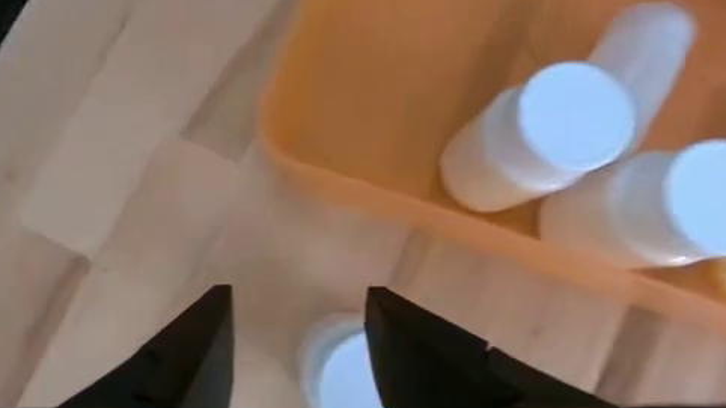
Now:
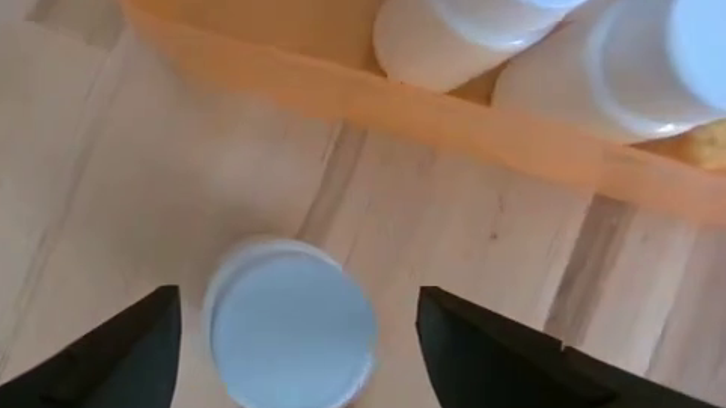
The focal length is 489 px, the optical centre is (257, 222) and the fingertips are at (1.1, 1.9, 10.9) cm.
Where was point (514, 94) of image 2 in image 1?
[553, 216]
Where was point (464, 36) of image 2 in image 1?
[507, 174]
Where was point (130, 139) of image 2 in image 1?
[246, 230]
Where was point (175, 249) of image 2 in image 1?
[273, 317]
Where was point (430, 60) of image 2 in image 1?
[481, 188]
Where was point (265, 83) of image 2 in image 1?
[353, 197]
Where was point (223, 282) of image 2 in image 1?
[321, 347]
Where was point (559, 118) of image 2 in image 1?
[589, 241]
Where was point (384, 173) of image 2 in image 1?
[446, 270]
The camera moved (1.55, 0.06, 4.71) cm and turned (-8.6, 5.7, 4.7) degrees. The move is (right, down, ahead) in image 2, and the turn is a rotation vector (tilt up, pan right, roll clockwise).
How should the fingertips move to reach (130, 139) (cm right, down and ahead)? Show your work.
In image 1: (246, 230)
Lens distortion: small
Corrected for the turn = (246, 230) rotated by (8.6, -5.7, -4.7) degrees = (194, 159)
Shift in x = 194 - 130 = 64 px
Pixels from centre = 194 - 257 = -63 px
Depth = (focal length × move right - pixels from centre × move ahead) / shift = (489 × 1.55 - (-63) × 4.71) / 64 = (757.95 - (-296.73)) / 64 = 1054.68 / 64 = 16.5 cm
Right of the camera = (x - centre x) × depth / focal length = (130 - 257) × 16.5 / 489 = -4.3 cm
Down from the camera = (y - centre y) × depth / focal length = (139 - 222) × 16.5 / 489 = -2.8 cm
Offset = (right, down, depth) - fingertips = (-4.3, -2.8, 16.5) - (1.1, 1.9, 10.9) = (-5.4, -4.7, 5.6) cm
If I closed now, would that point be between the fingertips? no
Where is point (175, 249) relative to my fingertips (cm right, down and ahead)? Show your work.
In image 1: (273, 317)
Lens distortion: small
Corrected for the turn = (273, 317) rotated by (8.6, -5.7, -4.7) degrees = (229, 243)
Shift in x = 229 - 175 = 54 px
Pixels from centre = 229 - 257 = -28 px
Depth = (focal length × move right - pixels from centre × move ahead) / shift = (489 × 1.55 - (-28) × 4.71) / 54 = (757.95 - (-131.88)) / 54 = 889.83 / 54 = 16.5 cm
Right of the camera = (x - centre x) × depth / focal length = (175 - 257) × 16.5 / 489 = -2.8 cm
Down from the camera = (y - centre y) × depth / focal length = (249 - 222) × 16.5 / 489 = 0.9 cm
Offset = (right, down, depth) - fingertips = (-2.8, 0.9, 16.5) - (1.1, 1.9, 10.9) = (-3.9, -1.0, 5.6) cm
If I closed now, would that point be between the fingertips? no
